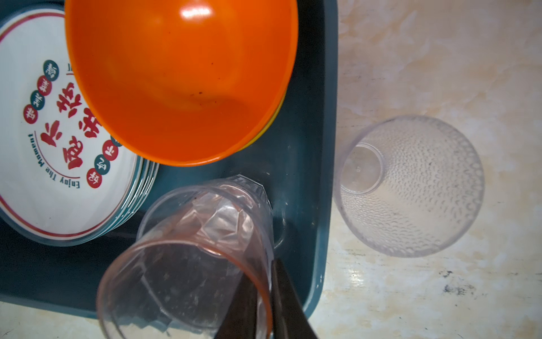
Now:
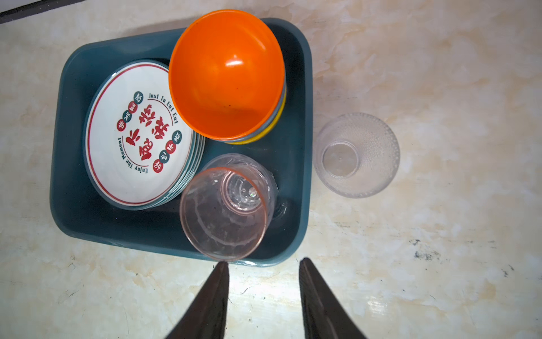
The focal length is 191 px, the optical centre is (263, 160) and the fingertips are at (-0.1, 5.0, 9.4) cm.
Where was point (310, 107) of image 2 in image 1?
[332, 97]
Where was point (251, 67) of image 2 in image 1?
[230, 23]
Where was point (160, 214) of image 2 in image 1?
[111, 238]
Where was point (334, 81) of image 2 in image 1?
[354, 52]
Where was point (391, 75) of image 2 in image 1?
[438, 45]
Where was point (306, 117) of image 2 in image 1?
[325, 113]
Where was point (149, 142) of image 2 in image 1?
[76, 142]
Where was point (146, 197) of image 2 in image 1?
[82, 226]
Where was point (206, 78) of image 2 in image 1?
[146, 43]
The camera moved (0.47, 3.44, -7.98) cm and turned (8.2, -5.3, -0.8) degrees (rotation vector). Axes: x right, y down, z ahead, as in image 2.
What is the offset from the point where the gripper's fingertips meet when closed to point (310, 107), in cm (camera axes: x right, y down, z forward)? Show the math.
Match in image 1: (332, 97)
Lens distortion: small
Without the rotation = (332, 97) rotated by (-8.2, 5.3, 0.8) degrees = (350, 125)
Parallax in x = 350 - 310 = 40 px
Pixels from centre = 350 - 263 = 87 px
Depth = (focal length * move right - pixels from centre * move ahead) / parallax = (191 * 0.47 - 87 * (-7.98)) / 40 = (89.77 - (-694.26)) / 40 = 784.03 / 40 = 19.6 cm
Right of the camera: about 4.8 cm
Down from the camera: about -5.1 cm
Offset = (right, down, depth) - fingertips = (4.8, -5.1, 19.6) - (-0.1, 5.0, 9.4) = (4.9, -10.1, 10.2) cm
Between the fingers? no
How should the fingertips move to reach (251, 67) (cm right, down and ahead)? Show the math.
Match in image 1: (230, 23)
Lens distortion: small
Without the rotation = (230, 23) rotated by (-8.2, 5.3, 0.8) degrees = (252, 62)
Parallax in y = 62 - 67 = -5 px, too small to triangulate
Depth: about 19.5 cm
Right of the camera: about -1.3 cm
Down from the camera: about -8.9 cm
Offset = (right, down, depth) - fingertips = (-1.3, -8.9, 19.5) - (-0.1, 5.0, 9.4) = (-1.2, -13.9, 10.1) cm
Between the fingers? no
